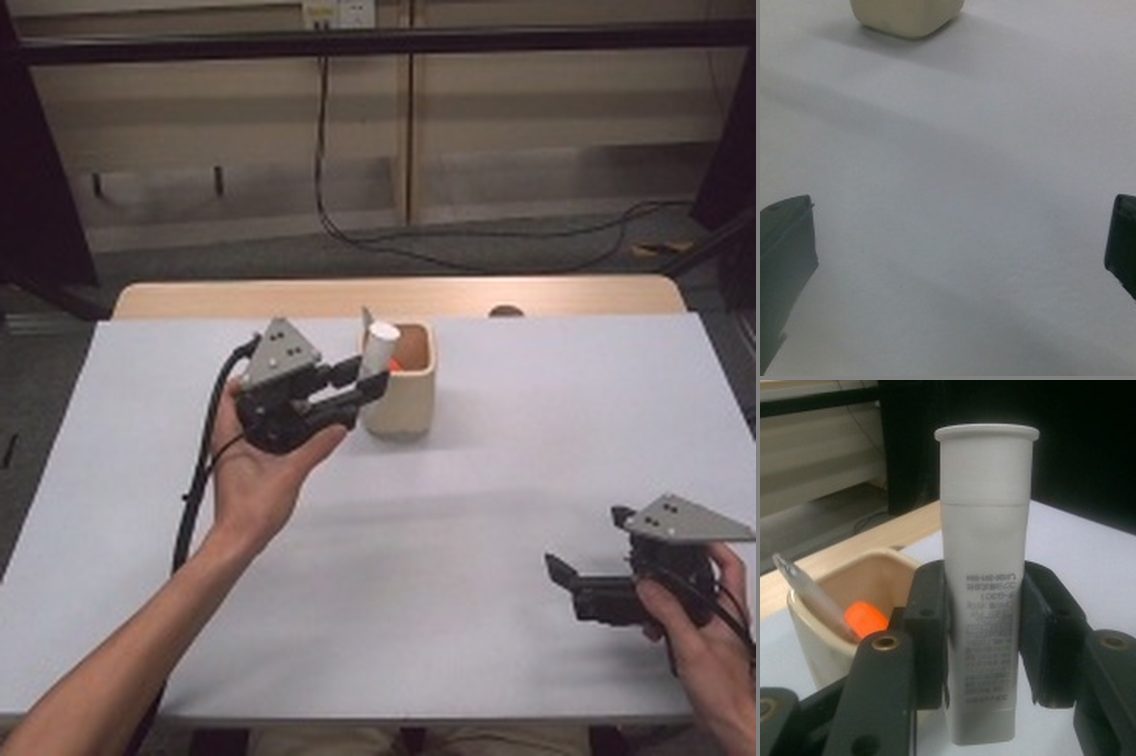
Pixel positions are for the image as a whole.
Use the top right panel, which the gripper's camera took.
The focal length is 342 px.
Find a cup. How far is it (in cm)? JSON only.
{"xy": [906, 16], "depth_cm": 25.8}
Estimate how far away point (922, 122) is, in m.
0.211
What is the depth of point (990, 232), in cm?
15.9
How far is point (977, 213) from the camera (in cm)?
16.6
